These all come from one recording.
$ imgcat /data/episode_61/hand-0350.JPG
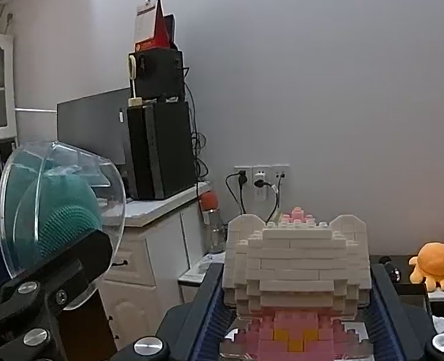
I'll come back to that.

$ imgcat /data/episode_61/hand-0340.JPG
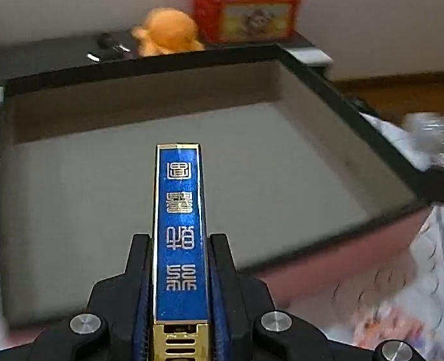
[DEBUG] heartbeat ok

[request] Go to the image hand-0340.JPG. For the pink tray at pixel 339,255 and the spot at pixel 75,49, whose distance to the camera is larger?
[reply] The spot at pixel 75,49
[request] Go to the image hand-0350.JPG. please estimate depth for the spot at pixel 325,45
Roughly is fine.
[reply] Approximately 1.4m
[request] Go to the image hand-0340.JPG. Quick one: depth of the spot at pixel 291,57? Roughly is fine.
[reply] Approximately 0.4m
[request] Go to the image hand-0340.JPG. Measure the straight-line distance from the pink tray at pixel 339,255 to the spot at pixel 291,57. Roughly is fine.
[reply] Approximately 0.2m
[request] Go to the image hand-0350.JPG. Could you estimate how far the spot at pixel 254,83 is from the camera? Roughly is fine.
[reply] Approximately 1.5m
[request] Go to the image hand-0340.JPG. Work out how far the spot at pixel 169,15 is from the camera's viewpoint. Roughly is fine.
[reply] Approximately 1.0m
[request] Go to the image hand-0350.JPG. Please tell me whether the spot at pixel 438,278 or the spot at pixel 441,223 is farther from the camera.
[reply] The spot at pixel 441,223
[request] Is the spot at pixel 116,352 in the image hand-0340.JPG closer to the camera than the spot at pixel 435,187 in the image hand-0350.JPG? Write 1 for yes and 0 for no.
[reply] 1
